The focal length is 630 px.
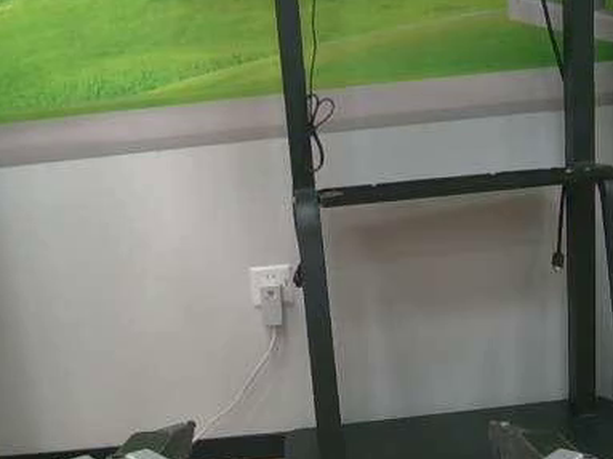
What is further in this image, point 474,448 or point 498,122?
point 498,122

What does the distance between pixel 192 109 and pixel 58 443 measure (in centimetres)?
78.8

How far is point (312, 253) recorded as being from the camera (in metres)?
1.024

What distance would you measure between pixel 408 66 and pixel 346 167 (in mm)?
229

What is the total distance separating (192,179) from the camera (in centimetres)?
128.1

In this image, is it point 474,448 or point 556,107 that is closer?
point 474,448

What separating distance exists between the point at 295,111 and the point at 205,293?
0.432 metres

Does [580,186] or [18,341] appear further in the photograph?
[18,341]

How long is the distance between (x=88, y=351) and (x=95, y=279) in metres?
0.160

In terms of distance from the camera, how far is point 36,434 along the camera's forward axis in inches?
53.07

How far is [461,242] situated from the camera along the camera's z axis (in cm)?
129.3

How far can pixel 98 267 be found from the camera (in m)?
1.304

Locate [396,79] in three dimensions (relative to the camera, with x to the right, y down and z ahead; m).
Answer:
(0.176, -0.293, 1.257)

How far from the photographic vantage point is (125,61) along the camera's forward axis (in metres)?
1.256

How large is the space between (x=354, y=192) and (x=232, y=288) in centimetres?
41.4

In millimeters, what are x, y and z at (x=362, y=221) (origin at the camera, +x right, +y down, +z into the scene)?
(115, -15, 1289)

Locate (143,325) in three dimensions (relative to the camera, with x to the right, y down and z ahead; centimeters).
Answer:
(-34.7, 20.5, 131.7)

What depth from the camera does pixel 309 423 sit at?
133.8 centimetres

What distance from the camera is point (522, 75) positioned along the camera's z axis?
125.6 centimetres

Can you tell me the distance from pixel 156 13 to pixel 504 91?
69.7 cm

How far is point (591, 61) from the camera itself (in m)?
1.129
